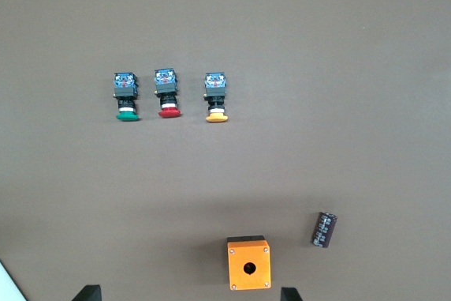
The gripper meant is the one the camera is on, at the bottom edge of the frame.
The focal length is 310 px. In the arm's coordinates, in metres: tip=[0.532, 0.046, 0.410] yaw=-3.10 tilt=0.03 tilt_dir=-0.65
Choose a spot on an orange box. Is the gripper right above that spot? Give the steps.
Orange box: at (247, 251)
Where the gripper would land: (210, 193)
Error right in the image ≈ 0.064 m
Error up in the image ≈ -0.094 m
Image right, in the arm's axes = (cos(yaw), sin(yaw)) = (cos(-3.10), sin(-3.10)) = (-0.999, -0.042)
Image up, in the arm's axes = (-sin(yaw), cos(yaw)) = (0.042, -0.999)
Move = error right × image right + error up × image up = 0.064 × (-0.999, -0.042) + (-0.094) × (0.042, -0.999) = (-0.068, 0.091) m
New position = tip + move = (0.532, 0.046) + (-0.068, 0.091) = (0.464, 0.137) m
Distance to move = √((-0.068)² + 0.091²) = 0.114 m
Lined up (within 0.02 m)? 0.114 ≥ 0.02, so no
